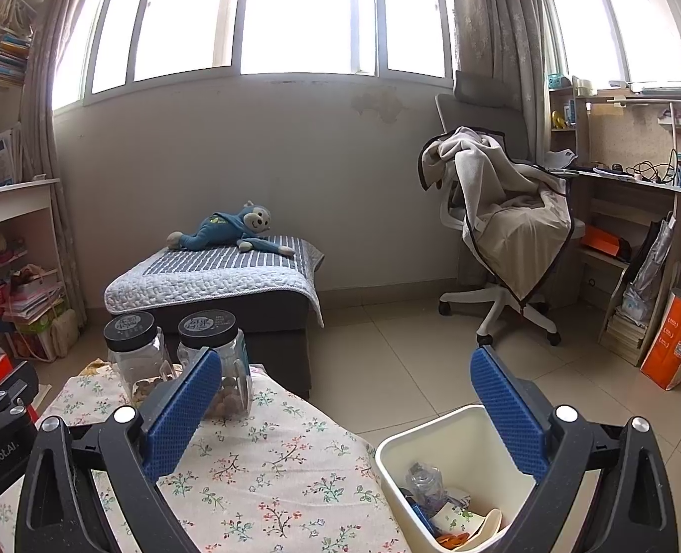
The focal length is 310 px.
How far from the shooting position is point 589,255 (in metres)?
1.134

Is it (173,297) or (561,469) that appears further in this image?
(173,297)

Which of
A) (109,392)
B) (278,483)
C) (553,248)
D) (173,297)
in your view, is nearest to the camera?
(278,483)

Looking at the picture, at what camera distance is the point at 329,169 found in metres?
1.230

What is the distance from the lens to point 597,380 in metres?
0.753

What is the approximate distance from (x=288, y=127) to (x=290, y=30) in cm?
48.9

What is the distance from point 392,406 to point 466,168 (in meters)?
0.760

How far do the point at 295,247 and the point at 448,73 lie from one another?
44.68 inches

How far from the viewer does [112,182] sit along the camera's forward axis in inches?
40.15

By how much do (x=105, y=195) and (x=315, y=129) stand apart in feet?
3.207

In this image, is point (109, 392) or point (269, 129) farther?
point (269, 129)

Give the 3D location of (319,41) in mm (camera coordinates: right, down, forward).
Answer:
(-103, -1044, 1072)

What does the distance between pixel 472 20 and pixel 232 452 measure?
1.802 m

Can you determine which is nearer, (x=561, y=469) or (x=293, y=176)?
(x=561, y=469)

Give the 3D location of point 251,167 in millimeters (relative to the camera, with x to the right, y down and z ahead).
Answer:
(-364, -439, 1158)

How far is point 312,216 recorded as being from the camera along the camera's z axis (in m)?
1.280

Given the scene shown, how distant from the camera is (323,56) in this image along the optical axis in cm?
110.4

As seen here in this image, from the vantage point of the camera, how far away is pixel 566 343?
0.998 meters

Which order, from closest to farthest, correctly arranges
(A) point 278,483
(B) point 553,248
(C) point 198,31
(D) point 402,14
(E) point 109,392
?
1. (A) point 278,483
2. (E) point 109,392
3. (B) point 553,248
4. (C) point 198,31
5. (D) point 402,14

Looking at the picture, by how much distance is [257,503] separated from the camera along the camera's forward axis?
29.3cm

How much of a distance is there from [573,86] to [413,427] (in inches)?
71.36

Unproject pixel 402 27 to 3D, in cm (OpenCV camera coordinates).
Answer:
(29.3, -119.9, 109.8)

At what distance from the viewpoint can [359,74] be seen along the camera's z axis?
3.683 feet
